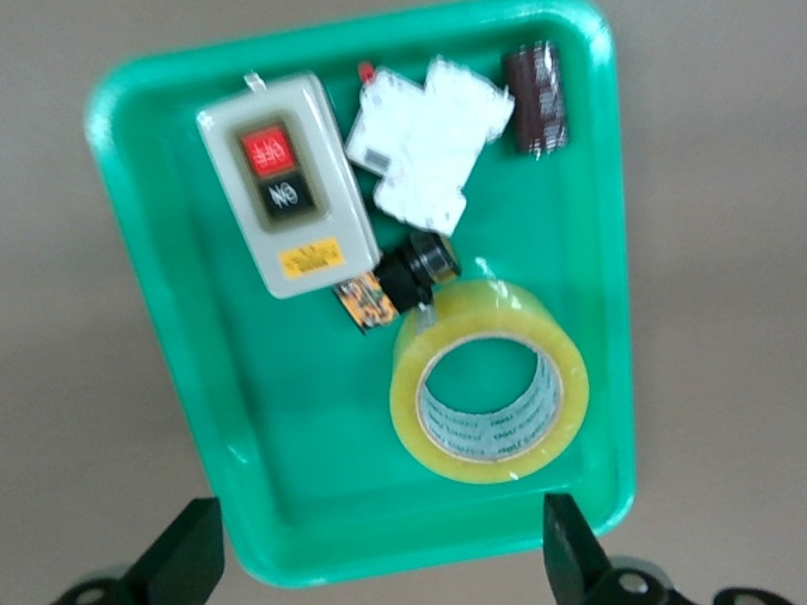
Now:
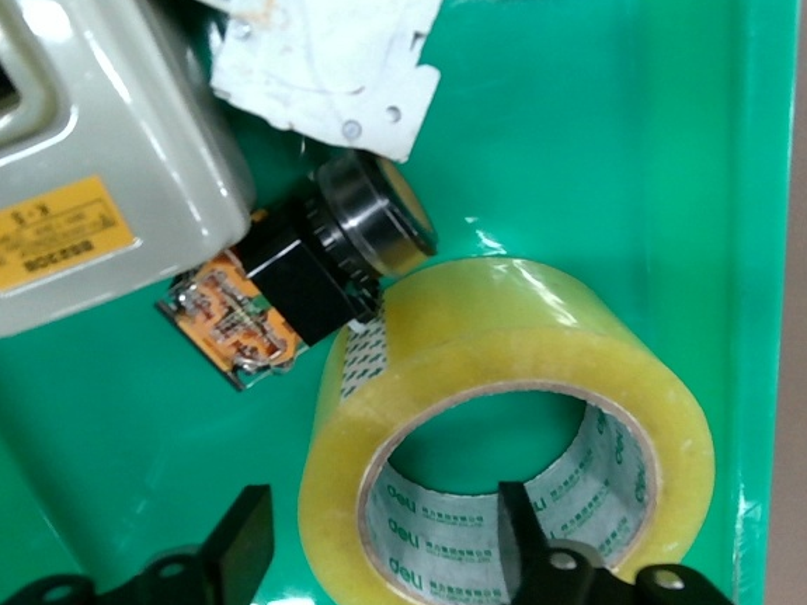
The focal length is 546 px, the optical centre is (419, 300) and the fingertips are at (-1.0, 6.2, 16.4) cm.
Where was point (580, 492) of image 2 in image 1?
[530, 408]
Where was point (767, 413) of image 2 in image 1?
[623, 364]
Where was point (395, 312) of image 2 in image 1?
[440, 301]
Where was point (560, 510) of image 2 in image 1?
[519, 418]
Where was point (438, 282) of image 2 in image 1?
[461, 288]
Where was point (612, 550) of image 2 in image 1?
[541, 429]
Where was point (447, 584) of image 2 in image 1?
[456, 445]
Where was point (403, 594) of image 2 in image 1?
[435, 442]
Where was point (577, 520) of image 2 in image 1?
[527, 421]
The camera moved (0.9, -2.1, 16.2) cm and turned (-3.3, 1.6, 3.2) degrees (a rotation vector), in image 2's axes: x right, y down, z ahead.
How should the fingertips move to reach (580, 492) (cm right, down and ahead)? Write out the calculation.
Match in image 1: (530, 408)
Lens distortion: small
With the camera's turn undone = (530, 408) rotated by (3.3, -1.6, -3.2) degrees = (518, 369)
Shift in y = 369 - 492 = -123 px
Pixels from centre = 369 - 300 = 69 px
Depth = (focal length * move down - pixels from centre * move ahead) / shift = (546 * (-2.1) - 69 * 16.2) / (-123) = (-1146.6 - 1117.8) / (-123) = -2264.4 / (-123) = 18.4 cm
Right of the camera = (x - centre x) * depth / focal length = (580 - 419) * 18.4 / 546 = 5.4 cm
Down from the camera = (y - centre y) * depth / focal length = (492 - 300) * 18.4 / 546 = 6.5 cm
Offset = (right, down, depth) - fingertips = (5.4, 6.5, 18.4) - (-1.0, 6.2, 16.4) = (6.4, 0.3, 2.0) cm
If I closed now, would that point be between the fingertips? no
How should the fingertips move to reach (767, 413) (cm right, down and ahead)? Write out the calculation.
Match in image 1: (623, 364)
Lens distortion: small
With the camera's turn undone = (623, 364) rotated by (3.3, -1.6, -3.2) degrees = (607, 321)
Shift in x = 607 - 767 = -160 px
Pixels from centre = 607 - 419 = 188 px
Depth = (focal length * move right - pixels from centre * move ahead) / shift = (546 * 0.9 - 188 * 16.2) / (-160) = (491.4 - 3045.6) / (-160) = -2554.2 / (-160) = 16.0 cm
Right of the camera = (x - centre x) * depth / focal length = (767 - 419) * 16.0 / 546 = 10.2 cm
Down from the camera = (y - centre y) * depth / focal length = (413 - 300) * 16.0 / 546 = 3.3 cm
Offset = (right, down, depth) - fingertips = (10.2, 3.3, 16.0) - (-1.0, 6.2, 16.4) = (11.2, -2.9, -0.4) cm
If I closed now, would that point be between the fingertips? no
